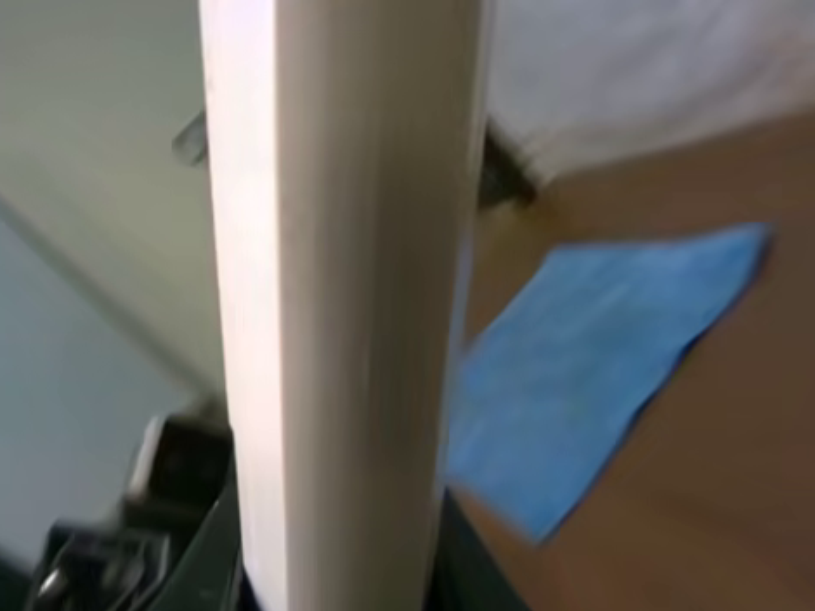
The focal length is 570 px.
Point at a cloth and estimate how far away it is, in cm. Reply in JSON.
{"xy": [571, 361], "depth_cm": 53.3}
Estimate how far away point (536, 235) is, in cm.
81.4
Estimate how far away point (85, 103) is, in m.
1.53
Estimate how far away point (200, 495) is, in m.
0.27
